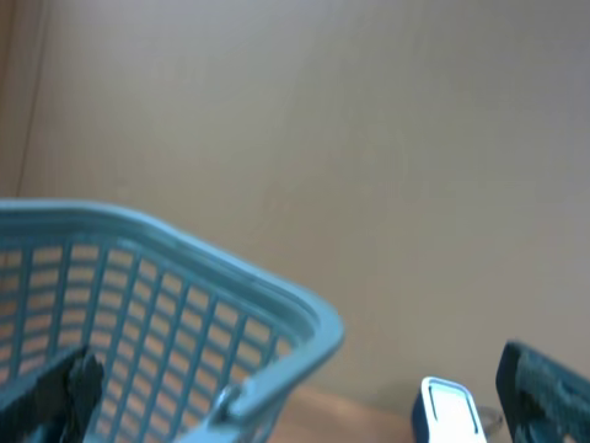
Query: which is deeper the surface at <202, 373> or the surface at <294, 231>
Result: the surface at <294, 231>
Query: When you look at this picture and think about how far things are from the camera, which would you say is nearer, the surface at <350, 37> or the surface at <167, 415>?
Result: the surface at <167, 415>
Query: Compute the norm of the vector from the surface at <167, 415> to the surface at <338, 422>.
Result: 13.0 in
